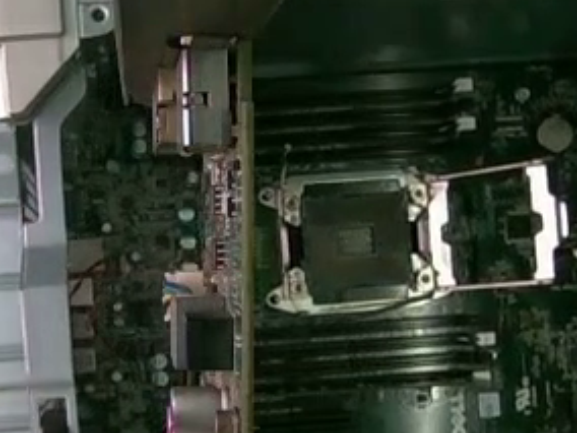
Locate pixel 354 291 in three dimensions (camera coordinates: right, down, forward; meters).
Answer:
(0.035, 0.041, 0.446)

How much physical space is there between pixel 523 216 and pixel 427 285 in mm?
66

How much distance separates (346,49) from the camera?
0.422 meters

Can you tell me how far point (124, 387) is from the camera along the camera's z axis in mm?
417

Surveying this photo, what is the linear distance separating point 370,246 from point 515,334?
0.308 feet

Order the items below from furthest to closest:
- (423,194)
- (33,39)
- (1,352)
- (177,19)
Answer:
(423,194) > (1,352) > (33,39) > (177,19)

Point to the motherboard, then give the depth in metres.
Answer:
[452,409], 0.450 metres

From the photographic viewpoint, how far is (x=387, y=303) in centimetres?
44.8

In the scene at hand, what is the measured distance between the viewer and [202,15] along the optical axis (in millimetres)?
115

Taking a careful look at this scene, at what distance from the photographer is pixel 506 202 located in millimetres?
470

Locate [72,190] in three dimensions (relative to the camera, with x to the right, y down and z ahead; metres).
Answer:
(-0.116, -0.015, 0.423)

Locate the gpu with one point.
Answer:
(244,265)

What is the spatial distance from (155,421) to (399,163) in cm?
19.3

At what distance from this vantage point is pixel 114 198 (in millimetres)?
428

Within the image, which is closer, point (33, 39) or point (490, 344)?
point (33, 39)

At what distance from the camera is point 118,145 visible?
432 mm

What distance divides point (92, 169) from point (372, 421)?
205 mm

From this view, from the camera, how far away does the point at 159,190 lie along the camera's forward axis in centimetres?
43.3

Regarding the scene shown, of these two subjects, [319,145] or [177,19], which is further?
[319,145]
